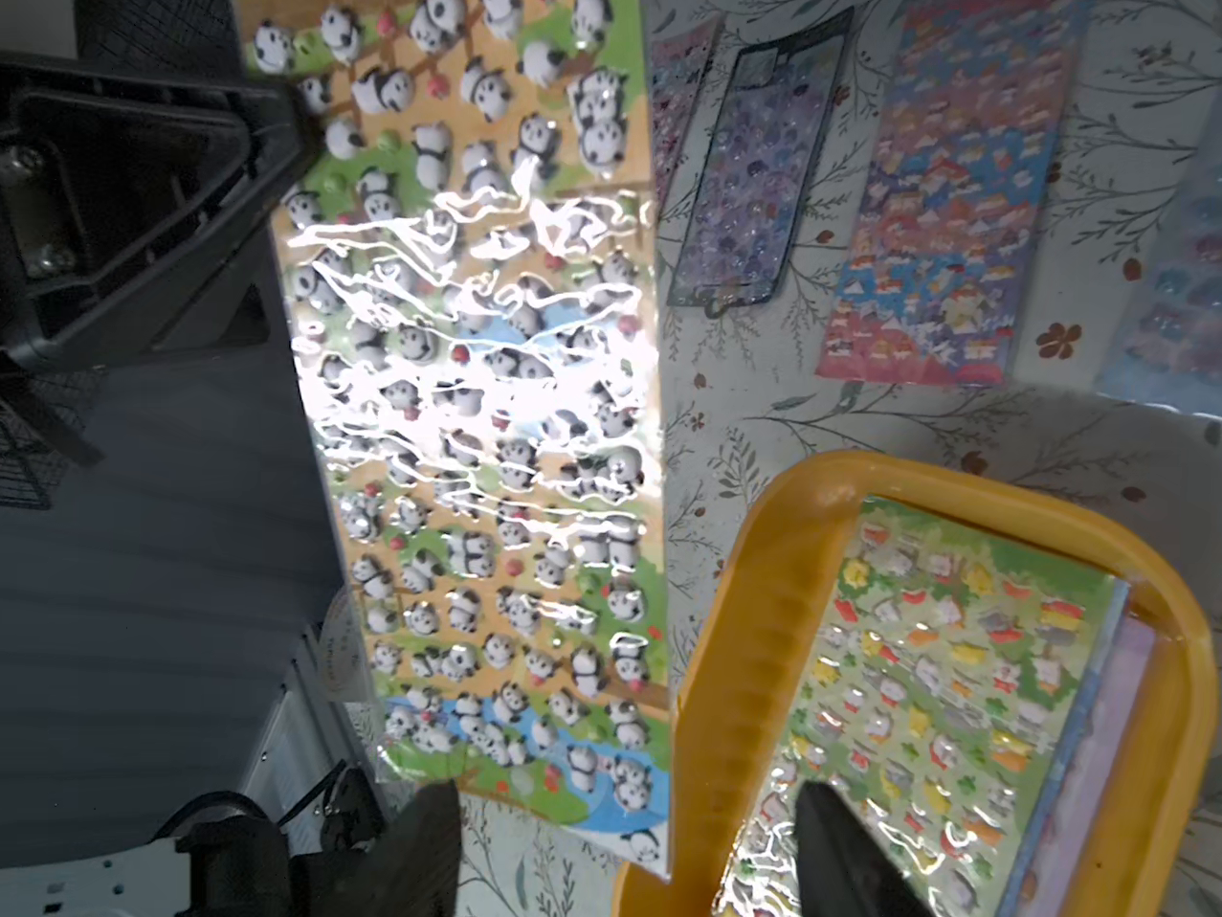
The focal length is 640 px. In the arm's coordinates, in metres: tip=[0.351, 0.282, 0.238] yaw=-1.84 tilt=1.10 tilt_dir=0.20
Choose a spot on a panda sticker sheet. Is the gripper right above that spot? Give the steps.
Panda sticker sheet: pixel (446, 14)
Spot straight below the gripper: (1005, 805)
Gap right in the image ≈ -0.007 m
Gap up in the image ≈ 0.129 m
Image right, in the arm's axes = (cos(yaw), sin(yaw)) = (cos(-1.84), sin(-1.84)) = (-0.266, -0.964)
Image up, in the arm's axes = (-sin(yaw), cos(yaw)) = (0.964, -0.266)
Move = gap right × image right + gap up × image up = -0.007 × (-0.266, -0.964) + 0.129 × (0.964, -0.266) = (0.126, -0.028) m
New position = tip + move = (0.351, 0.282) + (0.126, -0.028) = (0.477, 0.254) m
Length of the move = √(0.126² + (-0.028)²) = 0.129 m
Lined up (within 0.02 m)? 0.129 ≥ 0.02, so no
